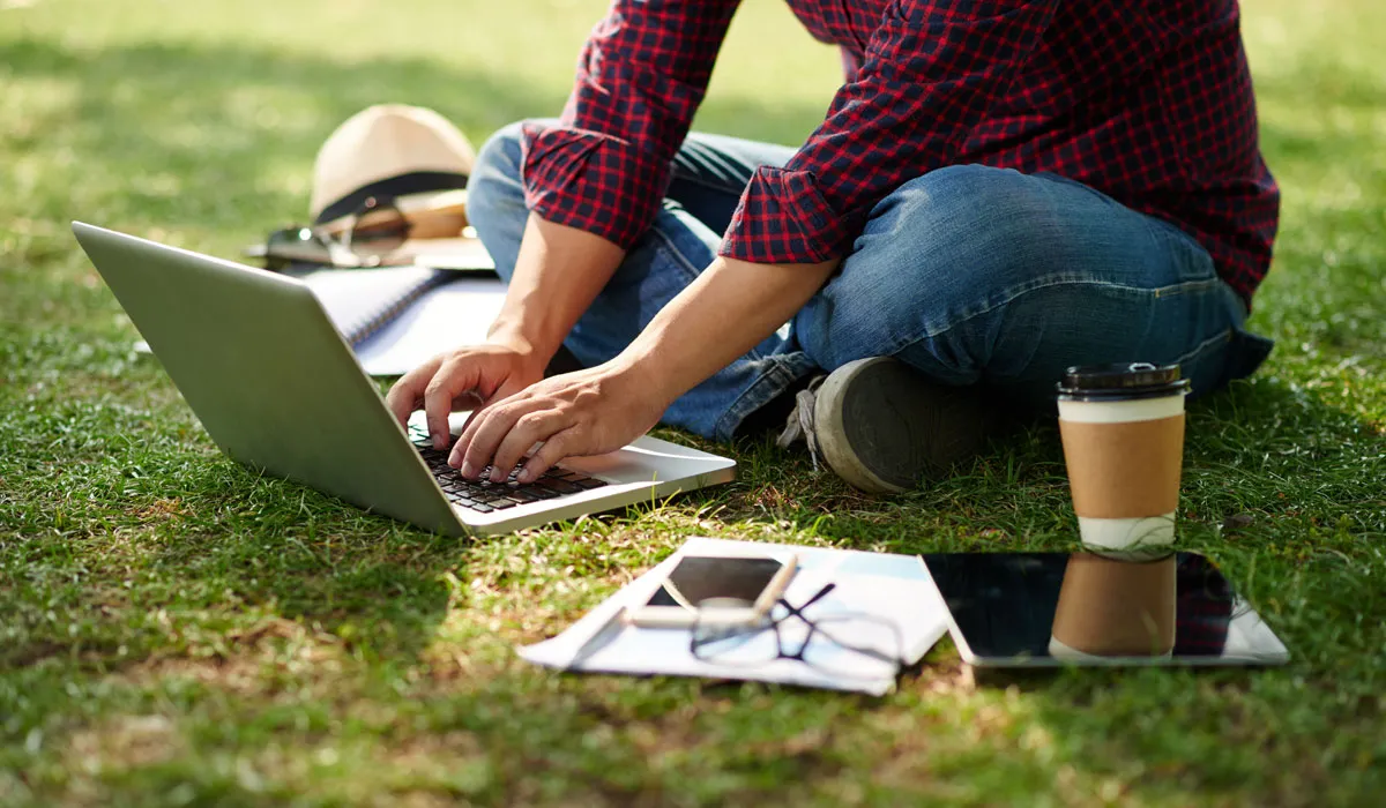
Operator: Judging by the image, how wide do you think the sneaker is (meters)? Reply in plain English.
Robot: Just about 0.09 metres.
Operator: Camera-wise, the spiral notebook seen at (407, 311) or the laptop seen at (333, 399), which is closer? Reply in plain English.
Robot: I'd say the laptop.
